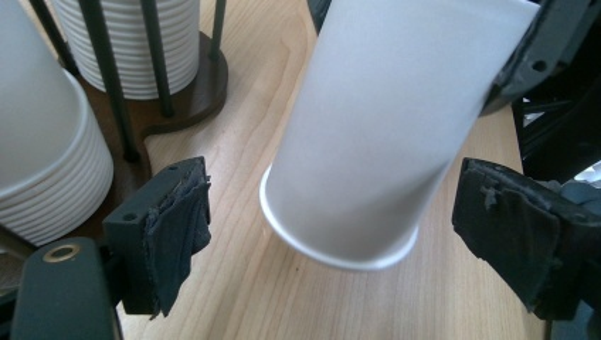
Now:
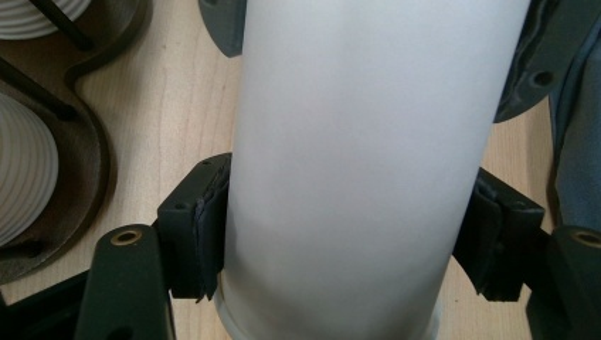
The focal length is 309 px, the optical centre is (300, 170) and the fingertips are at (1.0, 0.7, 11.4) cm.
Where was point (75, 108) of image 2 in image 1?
[140, 154]
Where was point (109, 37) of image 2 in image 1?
[187, 114]
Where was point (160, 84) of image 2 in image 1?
[211, 157]
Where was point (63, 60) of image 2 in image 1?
[146, 119]
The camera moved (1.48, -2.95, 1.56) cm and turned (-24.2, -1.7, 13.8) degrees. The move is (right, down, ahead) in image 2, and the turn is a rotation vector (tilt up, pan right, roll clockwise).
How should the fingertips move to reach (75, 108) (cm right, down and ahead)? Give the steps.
Match in image 1: (140, 154)
Lens distortion: small
With the camera's turn undone = (140, 154) rotated by (24.2, 1.7, -13.8) degrees = (122, 58)
Shift in y = 58 − 108 = -50 px
Pixels from centre = 58 − 170 = -112 px
Depth = (focal length × move down − pixels from centre × move ahead) ÷ shift = (309 × (-2.95) − (-112) × 1.56) ÷ (-50) = (-911.55 − (-174.72)) ÷ (-50) = -736.83 ÷ (-50) = 14.7 cm
Right of the camera = (x − centre x) × depth ÷ focal length = (75 − 300) × 14.7 ÷ 309 = -10.7 cm
Down from the camera = (y − centre y) × depth ÷ focal length = (108 − 170) × 14.7 ÷ 309 = -2.9 cm
From the fingertips = (right, down, depth) − fingertips = (-10.7, -2.9, 14.7) − (1.0, 0.7, 11.4) = (-11.7, -3.6, 3.3) cm
Between the fingers? no
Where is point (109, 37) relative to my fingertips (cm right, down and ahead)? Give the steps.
Match in image 1: (187, 114)
Lens distortion: small
With the camera's turn undone = (187, 114) rotated by (24.2, 1.7, -13.8) degrees = (151, -3)
Shift in x = 151 − 109 = 42 px
Pixels from centre = 151 − 300 = -149 px
Depth = (focal length × move right − pixels from centre × move ahead) ÷ shift = (309 × 1.48 − (-149) × 1.56) ÷ 42 = (457.32 − (-232.44)) ÷ 42 = 689.76 ÷ 42 = 16.4 cm
Right of the camera ≈ -10.3 cm
Down from the camera ≈ -7.1 cm
From the fingertips = (right, down, depth) − fingertips = (-10.3, -7.1, 16.4) − (1.0, 0.7, 11.4) = (-11.3, -7.8, 5.0) cm
Between the fingers? no
